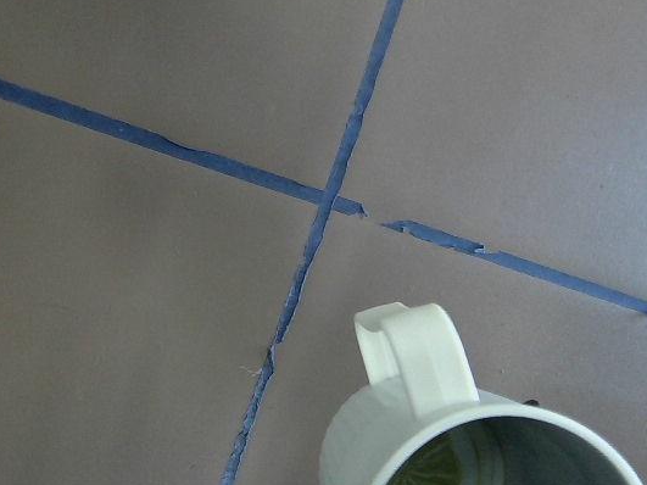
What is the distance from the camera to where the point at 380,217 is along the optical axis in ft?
1.274

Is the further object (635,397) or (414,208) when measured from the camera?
(635,397)

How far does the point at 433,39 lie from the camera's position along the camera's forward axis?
37.4cm

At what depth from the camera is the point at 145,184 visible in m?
0.341

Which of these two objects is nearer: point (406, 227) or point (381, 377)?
point (381, 377)

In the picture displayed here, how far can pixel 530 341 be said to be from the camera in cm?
44.5

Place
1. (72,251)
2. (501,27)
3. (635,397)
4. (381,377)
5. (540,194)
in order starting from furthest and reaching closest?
(635,397)
(540,194)
(501,27)
(72,251)
(381,377)

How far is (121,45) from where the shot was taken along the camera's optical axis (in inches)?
12.71

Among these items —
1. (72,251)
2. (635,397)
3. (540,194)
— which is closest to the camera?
(72,251)

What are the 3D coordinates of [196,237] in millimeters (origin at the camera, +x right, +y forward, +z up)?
(-80, 356, 3)

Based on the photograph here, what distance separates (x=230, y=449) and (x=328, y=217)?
17.5cm

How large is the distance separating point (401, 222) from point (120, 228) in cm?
18.5

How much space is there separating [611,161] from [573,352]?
15.2cm

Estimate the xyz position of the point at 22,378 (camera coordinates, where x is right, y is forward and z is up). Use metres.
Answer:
(-0.186, 0.342, -0.084)

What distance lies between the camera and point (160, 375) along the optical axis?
0.366 meters

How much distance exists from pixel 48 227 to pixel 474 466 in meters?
0.265

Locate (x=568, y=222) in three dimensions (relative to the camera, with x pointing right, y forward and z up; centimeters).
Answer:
(18.4, 43.2, 1.5)

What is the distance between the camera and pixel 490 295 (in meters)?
0.425

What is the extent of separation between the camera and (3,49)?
307 millimetres

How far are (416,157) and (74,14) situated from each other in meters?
0.224

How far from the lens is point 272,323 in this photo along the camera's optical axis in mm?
381

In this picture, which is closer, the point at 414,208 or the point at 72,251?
the point at 72,251

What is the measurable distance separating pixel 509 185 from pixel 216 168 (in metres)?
0.209
